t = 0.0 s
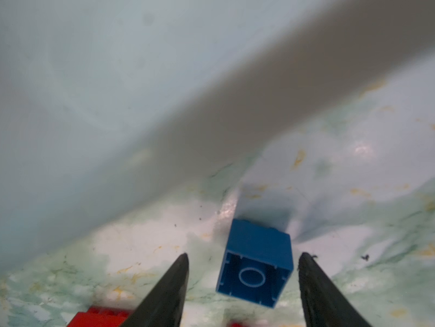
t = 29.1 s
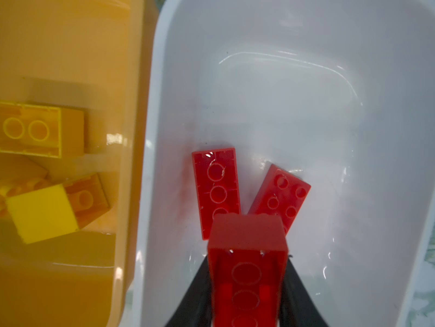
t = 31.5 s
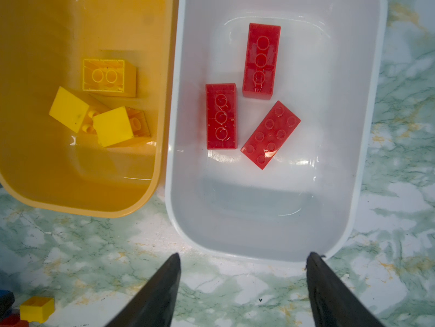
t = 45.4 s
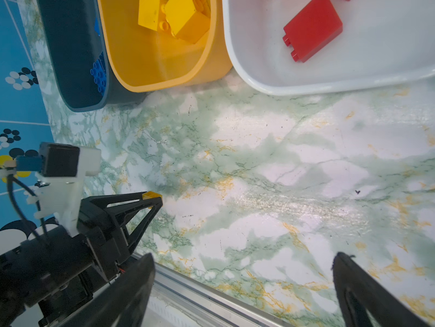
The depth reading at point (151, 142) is 33.6 cm.
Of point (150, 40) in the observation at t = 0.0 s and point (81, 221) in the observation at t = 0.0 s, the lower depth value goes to point (150, 40) in the observation at t = 0.0 s.
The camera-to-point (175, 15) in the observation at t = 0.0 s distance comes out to 6.9 cm.
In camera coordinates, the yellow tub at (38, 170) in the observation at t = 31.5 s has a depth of 22.2 cm.
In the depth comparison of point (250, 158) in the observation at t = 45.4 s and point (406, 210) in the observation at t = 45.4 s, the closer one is point (406, 210) in the observation at t = 45.4 s.
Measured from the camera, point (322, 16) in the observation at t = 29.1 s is 10.1 cm away.
